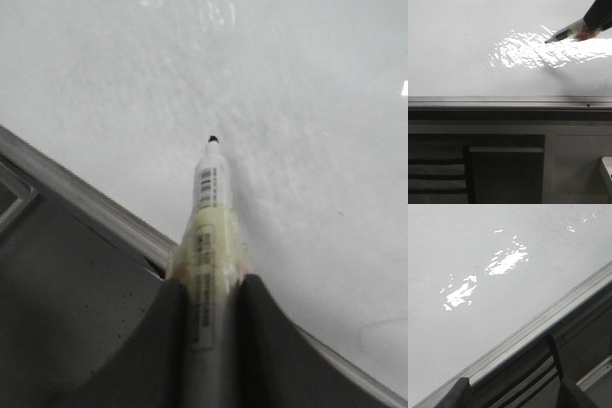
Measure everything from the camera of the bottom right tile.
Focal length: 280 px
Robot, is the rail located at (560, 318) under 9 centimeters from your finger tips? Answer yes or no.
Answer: no
